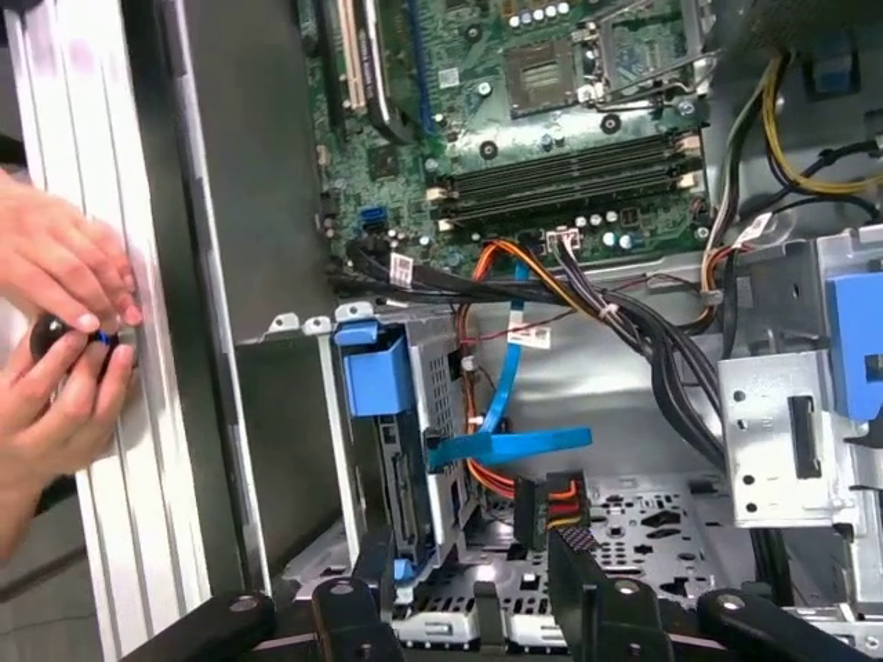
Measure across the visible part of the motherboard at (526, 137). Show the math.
True size ≈ 24.4 cm
Opposite edges: (316, 137), (700, 137)
Size in pixels = 700 - 316 = 384 px
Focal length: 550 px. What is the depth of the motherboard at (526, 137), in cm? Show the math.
Distance = focal length × true size / size in pixels = 550 × 24.4 / 384 = 34.9 cm
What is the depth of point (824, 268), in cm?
17.9
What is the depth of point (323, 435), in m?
0.349
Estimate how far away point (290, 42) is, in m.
0.365
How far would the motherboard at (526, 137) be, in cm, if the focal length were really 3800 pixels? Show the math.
Distance = focal length × true size / size in pixels = 3800 × 24.4 / 384 = 241.5 cm
